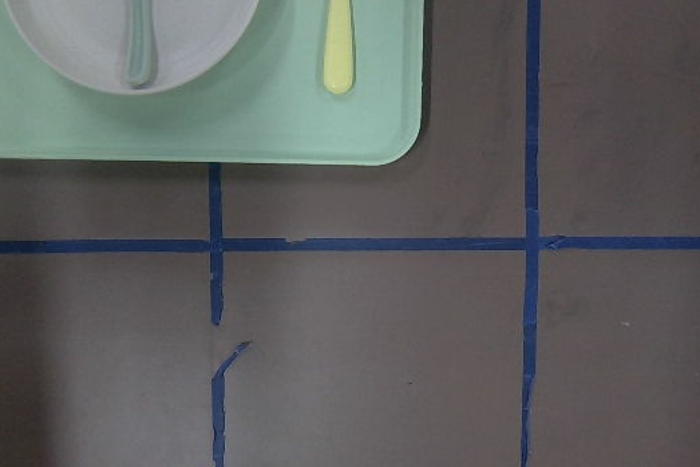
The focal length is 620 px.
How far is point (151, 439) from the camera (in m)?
0.488
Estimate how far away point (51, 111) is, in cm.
47.9
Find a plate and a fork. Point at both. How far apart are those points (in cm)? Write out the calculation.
Plate: at (221, 24), depth: about 46.8 cm
Fork: at (341, 24), depth: about 46.4 cm
Offset across the image: about 9.1 cm
Depth offset = 46.8 - 46.4 = 0.4 cm
Total distance = sqrt(offset across the image^2 + depth offset^2) = sqrt(9.1^2 + 0.4^2) = 9.1 cm
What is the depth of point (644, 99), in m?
0.463
